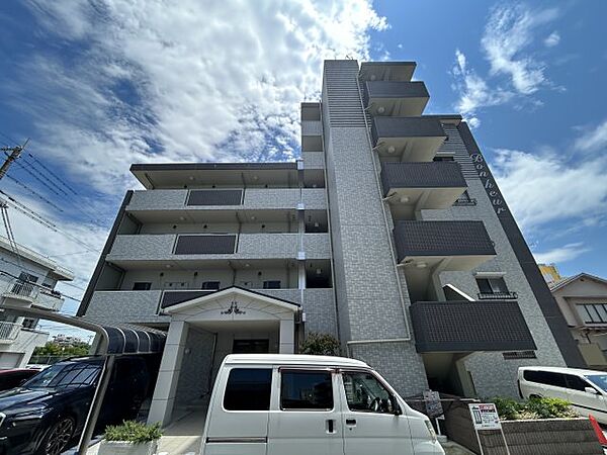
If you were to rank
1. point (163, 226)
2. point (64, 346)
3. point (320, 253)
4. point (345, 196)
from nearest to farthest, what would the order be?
point (345, 196)
point (320, 253)
point (163, 226)
point (64, 346)

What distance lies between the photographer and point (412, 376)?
728 centimetres

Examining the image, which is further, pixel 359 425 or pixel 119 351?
pixel 119 351

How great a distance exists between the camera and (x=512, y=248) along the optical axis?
12.7 metres

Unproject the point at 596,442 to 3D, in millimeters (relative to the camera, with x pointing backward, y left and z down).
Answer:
(-4809, -5750, 4221)

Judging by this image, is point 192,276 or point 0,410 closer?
point 0,410

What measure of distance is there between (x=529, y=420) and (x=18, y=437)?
9641mm

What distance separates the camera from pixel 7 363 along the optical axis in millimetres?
16172

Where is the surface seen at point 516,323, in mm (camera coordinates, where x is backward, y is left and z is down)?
(-7309, -6355, 2853)

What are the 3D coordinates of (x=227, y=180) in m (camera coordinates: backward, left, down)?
(-16.25, 5.07, -3.12)

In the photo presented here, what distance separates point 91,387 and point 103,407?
0.92 metres

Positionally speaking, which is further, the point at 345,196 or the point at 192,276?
the point at 192,276

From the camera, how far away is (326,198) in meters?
14.2

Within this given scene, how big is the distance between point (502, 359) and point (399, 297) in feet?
18.0

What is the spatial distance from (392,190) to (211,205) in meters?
9.81

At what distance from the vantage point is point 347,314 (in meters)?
8.55

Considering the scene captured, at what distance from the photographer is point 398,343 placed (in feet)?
25.4

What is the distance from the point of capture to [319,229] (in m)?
15.4

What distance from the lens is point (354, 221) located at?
10031 mm

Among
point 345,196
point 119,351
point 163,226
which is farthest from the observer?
point 163,226

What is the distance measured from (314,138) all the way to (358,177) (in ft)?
21.6

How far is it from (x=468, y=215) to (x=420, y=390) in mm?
10188

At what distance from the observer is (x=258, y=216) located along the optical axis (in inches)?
581
